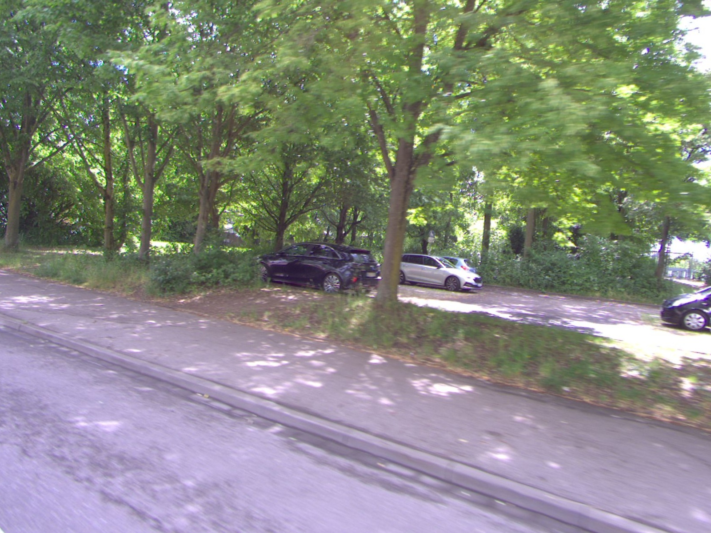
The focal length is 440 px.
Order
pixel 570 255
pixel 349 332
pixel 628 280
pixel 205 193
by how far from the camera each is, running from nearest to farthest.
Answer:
pixel 349 332, pixel 205 193, pixel 628 280, pixel 570 255

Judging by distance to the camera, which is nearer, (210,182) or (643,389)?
(643,389)

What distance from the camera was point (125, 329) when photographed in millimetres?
7397

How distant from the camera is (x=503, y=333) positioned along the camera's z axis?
792 centimetres

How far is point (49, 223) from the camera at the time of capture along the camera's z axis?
25.4 meters

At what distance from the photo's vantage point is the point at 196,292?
10718 mm

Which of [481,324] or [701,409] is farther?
[481,324]

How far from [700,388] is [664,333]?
19.9 ft

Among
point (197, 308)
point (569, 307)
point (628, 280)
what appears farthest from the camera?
point (628, 280)

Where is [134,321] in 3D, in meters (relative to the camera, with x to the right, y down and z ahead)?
(-3.95, 0.95, 8.12)

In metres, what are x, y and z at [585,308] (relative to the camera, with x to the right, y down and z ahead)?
(8.77, 1.53, 16.14)

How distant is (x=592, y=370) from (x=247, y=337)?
547cm

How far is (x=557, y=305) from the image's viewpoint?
1614 cm

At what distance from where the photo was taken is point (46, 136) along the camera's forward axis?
17.9 m

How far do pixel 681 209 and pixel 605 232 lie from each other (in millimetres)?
1160

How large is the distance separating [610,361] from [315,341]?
4681 mm

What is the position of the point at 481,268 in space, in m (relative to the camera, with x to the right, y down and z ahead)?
(7.87, 0.13, 26.85)

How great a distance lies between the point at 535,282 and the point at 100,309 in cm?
2193

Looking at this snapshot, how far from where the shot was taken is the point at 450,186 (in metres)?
5.38

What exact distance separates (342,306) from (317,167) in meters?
3.15

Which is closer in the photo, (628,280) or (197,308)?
(197,308)

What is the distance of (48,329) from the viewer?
6.96m

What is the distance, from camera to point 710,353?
8518 millimetres
